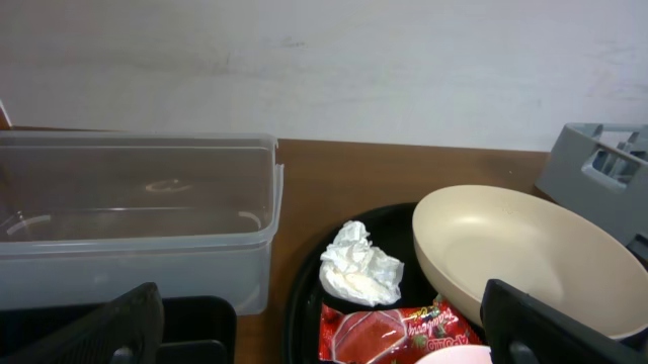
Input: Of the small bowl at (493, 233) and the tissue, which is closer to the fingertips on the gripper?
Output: The tissue.
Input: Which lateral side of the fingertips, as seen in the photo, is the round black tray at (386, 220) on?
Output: Right.
